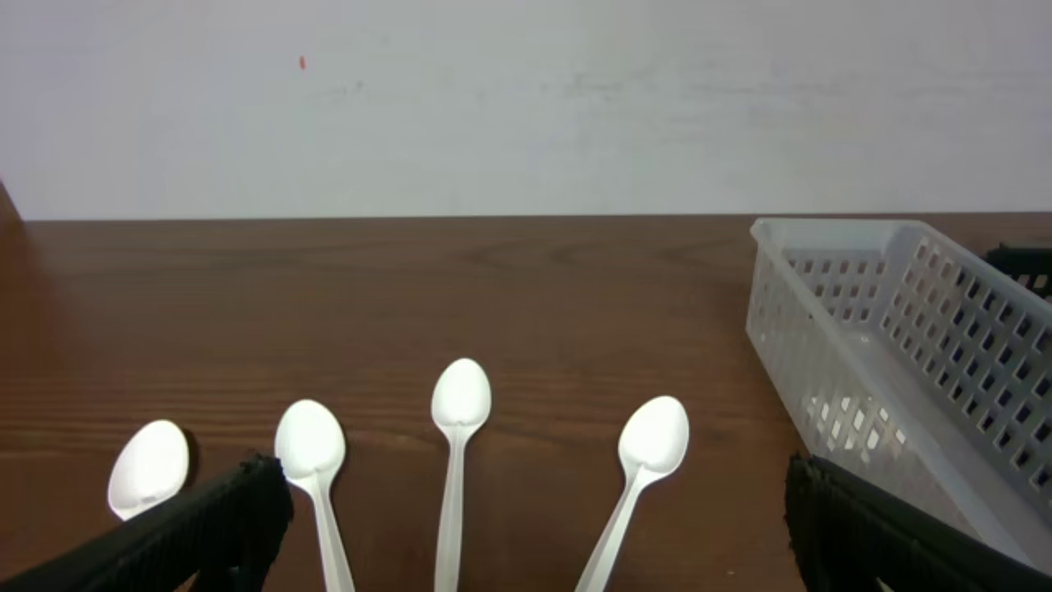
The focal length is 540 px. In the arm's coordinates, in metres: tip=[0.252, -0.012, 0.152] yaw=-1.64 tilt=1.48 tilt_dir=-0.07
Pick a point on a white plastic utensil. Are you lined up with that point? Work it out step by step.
White plastic utensil: pixel (152, 466)
Where the gripper would land, going straight down: below the image
Gap right in the image ≈ -0.206 m
Gap up in the image ≈ 0.140 m
Image right, in the arm's axes = (cos(yaw), sin(yaw)) = (cos(-1.64), sin(-1.64)) = (-0.069, -0.998)
Image up, in the arm's axes = (-sin(yaw), cos(yaw)) = (0.998, -0.069)
Move = gap right × image right + gap up × image up = -0.206 × (-0.069, -0.998) + 0.140 × (0.998, -0.069) = (0.154, 0.196) m
Goal = tip + move = (0.252, -0.012) + (0.154, 0.196) = (0.406, 0.184) m
Distance to move = √(0.154² + 0.196²) = 0.249 m
Lined up (within 0.02 m)? 0.249 ≥ 0.02, so no
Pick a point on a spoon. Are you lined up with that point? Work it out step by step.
Spoon: pixel (655, 434)
Where the gripper would land, going straight down: below the image
Gap right in the image ≈ 0.078 m
Gap up in the image ≈ 0.165 m
Image right, in the arm's axes = (cos(yaw), sin(yaw)) = (cos(-1.64), sin(-1.64)) = (-0.069, -0.998)
Image up, in the arm's axes = (-sin(yaw), cos(yaw)) = (0.998, -0.069)
Move = gap right × image right + gap up × image up = 0.078 × (-0.069, -0.998) + 0.165 × (0.998, -0.069) = (0.159, -0.089) m
Goal = tip + move = (0.252, -0.012) + (0.159, -0.089) = (0.411, -0.101) m
Distance to move = √(0.159² + (-0.089)²) = 0.182 m
Lined up (within 0.02 m)? 0.182 ≥ 0.02, so no
